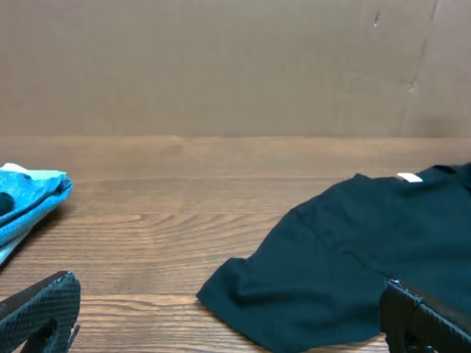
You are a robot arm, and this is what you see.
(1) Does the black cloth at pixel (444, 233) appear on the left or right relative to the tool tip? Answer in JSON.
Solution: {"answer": "right"}
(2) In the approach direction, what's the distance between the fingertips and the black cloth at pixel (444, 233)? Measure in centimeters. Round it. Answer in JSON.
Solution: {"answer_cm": 24}
